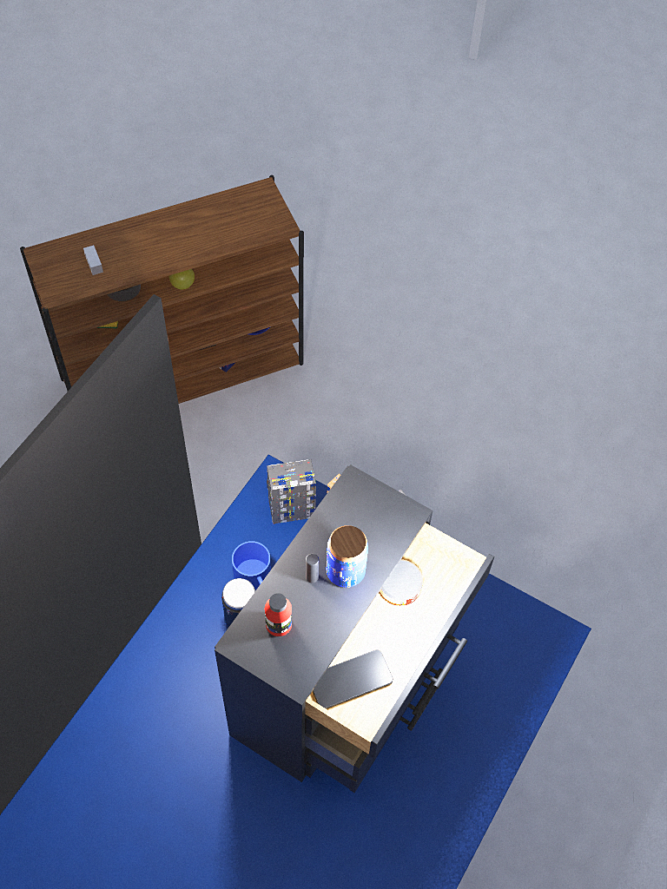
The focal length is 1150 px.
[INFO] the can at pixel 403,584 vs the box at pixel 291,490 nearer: the can
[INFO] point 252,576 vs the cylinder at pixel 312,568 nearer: the cylinder at pixel 312,568
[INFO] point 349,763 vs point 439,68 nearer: point 349,763
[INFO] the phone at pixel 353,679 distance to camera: 6.9ft
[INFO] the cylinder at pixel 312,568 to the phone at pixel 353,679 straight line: 0.7ft
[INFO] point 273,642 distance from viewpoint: 6.7ft
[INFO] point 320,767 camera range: 7.6ft
